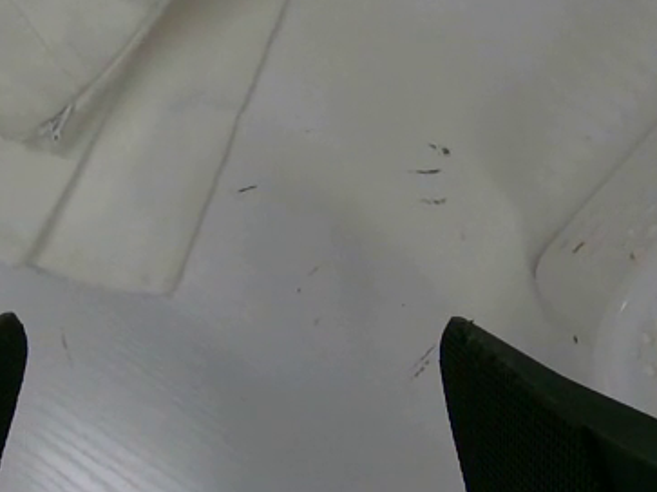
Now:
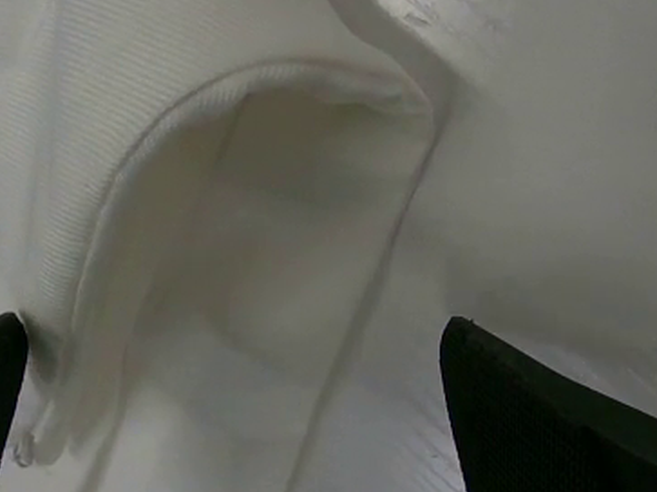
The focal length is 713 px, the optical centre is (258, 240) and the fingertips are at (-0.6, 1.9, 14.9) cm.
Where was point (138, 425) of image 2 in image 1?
[120, 123]
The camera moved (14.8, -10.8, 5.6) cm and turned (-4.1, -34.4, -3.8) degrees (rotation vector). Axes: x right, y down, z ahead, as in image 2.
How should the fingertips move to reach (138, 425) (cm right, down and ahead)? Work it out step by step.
Match in image 1: (120, 123)
Lens distortion: small
Corrected for the turn = (120, 123) rotated by (4.1, 34.4, 3.8) degrees = (580, 63)
Parallax in x = 580 - 138 = 442 px
Pixels from centre = 580 - 258 = 322 px
Depth = (focal length × move right - pixels from centre × move ahead) / parallax = (713 × 14.8 - 322 × 5.6) / 442 = (10552.4 - 1803.2) / 442 = 8749.2 / 442 = 19.8 cm
Right of the camera = (x - centre x) × depth / focal length = (138 - 258) × 19.8 / 713 = -3.3 cm
Down from the camera = (y - centre y) × depth / focal length = (425 - 240) × 19.8 / 713 = 5.1 cm
From the fingertips = (right, down, depth) - fingertips = (-3.3, 5.1, 19.8) - (-0.6, 1.9, 14.9) = (-2.7, 3.2, 4.9) cm
Is that point where the fingertips would close? no
